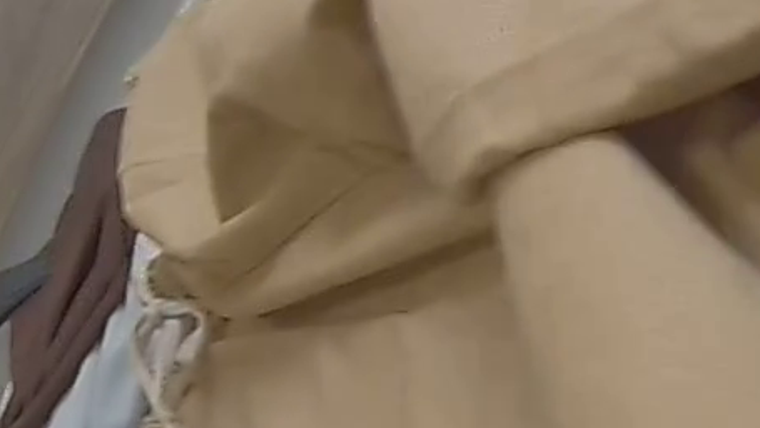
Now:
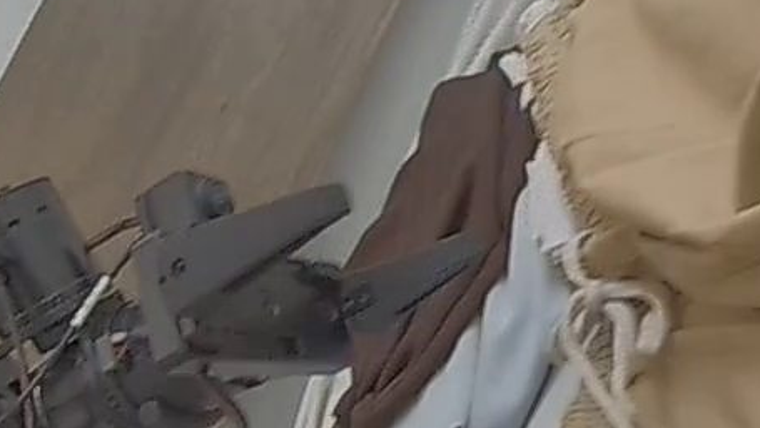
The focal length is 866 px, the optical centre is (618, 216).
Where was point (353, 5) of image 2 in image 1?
[48, 35]
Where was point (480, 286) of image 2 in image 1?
[94, 311]
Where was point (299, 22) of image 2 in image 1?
out of view
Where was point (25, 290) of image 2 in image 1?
out of view
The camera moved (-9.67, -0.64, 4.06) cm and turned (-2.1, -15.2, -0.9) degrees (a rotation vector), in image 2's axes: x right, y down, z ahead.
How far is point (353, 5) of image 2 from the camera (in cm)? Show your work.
In image 1: (48, 35)
Lens distortion: too large to triangulate
Depth ≈ 103.1 cm
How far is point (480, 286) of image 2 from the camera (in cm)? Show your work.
In image 1: (94, 311)
Lens distortion: too large to triangulate
Depth ≈ 50.4 cm
